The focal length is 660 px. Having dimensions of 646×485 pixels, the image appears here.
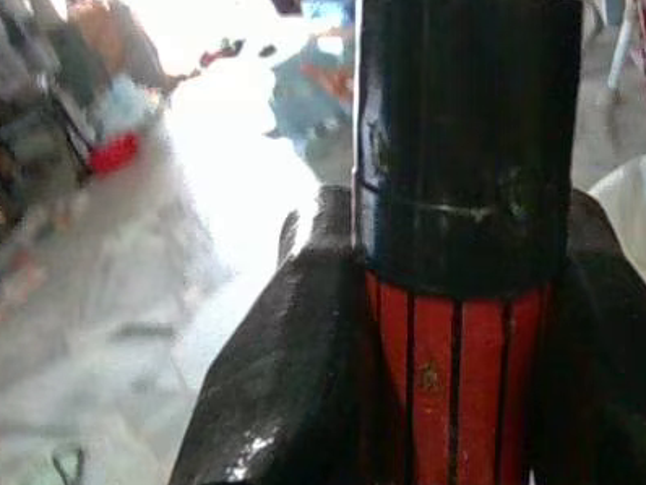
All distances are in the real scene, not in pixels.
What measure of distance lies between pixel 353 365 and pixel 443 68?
2.9 centimetres

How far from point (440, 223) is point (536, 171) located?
0.010 meters

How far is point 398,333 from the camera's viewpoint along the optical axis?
0.228ft

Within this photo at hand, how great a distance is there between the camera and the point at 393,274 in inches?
2.65

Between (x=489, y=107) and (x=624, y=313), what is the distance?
0.024m

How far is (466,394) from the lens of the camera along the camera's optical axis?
70mm

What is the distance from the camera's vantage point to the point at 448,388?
0.229 feet

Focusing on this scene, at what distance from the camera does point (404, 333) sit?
0.226 ft

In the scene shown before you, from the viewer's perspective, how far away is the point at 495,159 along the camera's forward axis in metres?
0.059

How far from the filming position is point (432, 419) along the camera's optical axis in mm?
72

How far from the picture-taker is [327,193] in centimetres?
9.0

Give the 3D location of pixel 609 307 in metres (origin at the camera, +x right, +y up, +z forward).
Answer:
(0.028, -0.006, 0.062)

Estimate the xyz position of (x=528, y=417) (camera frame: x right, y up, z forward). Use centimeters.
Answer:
(2.3, -1.9, 7.3)

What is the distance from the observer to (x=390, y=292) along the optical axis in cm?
6.8

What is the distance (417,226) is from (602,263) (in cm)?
2.1

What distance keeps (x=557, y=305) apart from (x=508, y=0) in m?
0.032

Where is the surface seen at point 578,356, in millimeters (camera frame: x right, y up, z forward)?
(24, -11, 61)
